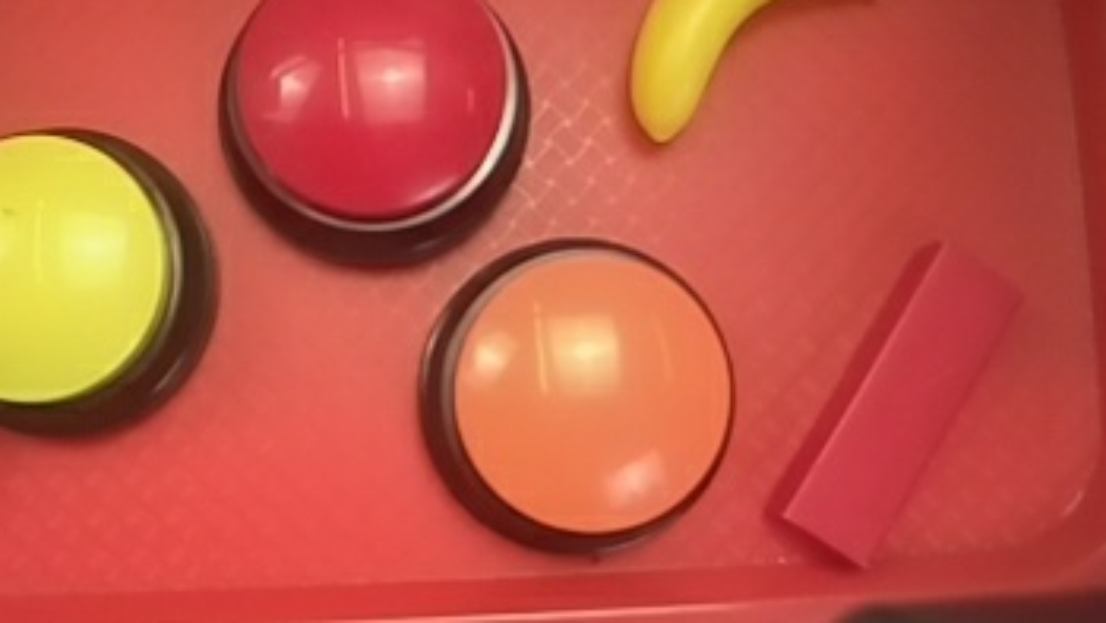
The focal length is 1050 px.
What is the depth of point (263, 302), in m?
0.303
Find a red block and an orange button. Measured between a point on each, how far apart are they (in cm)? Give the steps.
Red block: at (895, 403), depth: about 29.3 cm
Orange button: at (583, 384), depth: about 27.5 cm
Difference across the image: about 9.3 cm
Depth difference = 29.3 - 27.5 = 1.8 cm
Straight-line distance = sqrt(difference across the image^2 + depth difference^2) = sqrt(9.3^2 + 1.8^2) = 9.5 cm
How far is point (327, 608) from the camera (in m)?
0.295
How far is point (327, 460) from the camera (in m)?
0.300
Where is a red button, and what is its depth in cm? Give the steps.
Location: (377, 96)
Edges: (225, 93), (522, 93)
Span in the image = 522 - 225 = 297 px
Physical span: about 8.2 cm
Depth = focal length * physical span / span in the image = 1050 * 8.2 / 297 = 29.0 cm
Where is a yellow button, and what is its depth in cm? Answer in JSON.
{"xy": [39, 270], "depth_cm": 27.6}
